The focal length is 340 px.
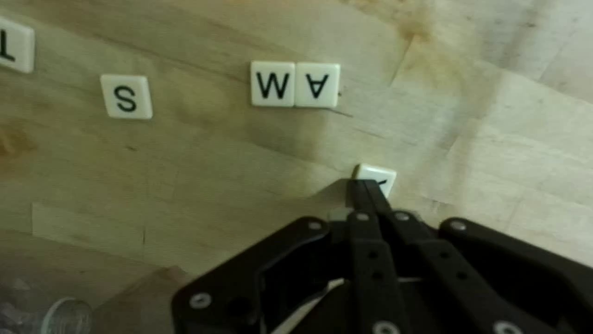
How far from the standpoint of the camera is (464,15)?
0.137 meters

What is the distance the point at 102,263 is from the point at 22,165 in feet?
0.226

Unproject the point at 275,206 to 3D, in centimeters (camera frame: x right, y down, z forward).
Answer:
(-1.2, 2.0, 18.1)

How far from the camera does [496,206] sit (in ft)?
0.596

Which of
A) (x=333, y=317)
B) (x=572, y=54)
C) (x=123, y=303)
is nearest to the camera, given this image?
(x=333, y=317)

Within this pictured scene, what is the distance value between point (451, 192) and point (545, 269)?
3.23 inches

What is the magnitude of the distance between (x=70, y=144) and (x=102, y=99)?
0.101 ft

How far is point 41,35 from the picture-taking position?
0.140m

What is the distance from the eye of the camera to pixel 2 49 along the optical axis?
138mm

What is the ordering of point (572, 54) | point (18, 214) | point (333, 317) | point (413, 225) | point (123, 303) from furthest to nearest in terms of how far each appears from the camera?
point (123, 303) > point (18, 214) > point (572, 54) > point (413, 225) > point (333, 317)

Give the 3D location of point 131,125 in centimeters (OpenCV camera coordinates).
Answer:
(-7.8, -2.0, 15.9)

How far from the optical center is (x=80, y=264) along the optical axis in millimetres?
201

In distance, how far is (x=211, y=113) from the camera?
6.16 inches

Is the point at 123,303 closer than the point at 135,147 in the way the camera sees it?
No

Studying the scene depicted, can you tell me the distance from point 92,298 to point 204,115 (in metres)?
0.148

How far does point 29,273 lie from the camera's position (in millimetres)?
203

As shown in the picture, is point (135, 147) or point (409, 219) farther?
point (135, 147)

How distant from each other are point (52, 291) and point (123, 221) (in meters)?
0.077

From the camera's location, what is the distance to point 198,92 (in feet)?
0.497

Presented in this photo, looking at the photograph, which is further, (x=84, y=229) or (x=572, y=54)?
(x=84, y=229)

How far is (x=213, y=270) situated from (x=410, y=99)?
0.111 m

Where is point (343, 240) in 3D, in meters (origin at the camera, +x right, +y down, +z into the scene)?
(0.016, 0.026, 0.122)

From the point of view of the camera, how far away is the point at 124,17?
13.7 cm
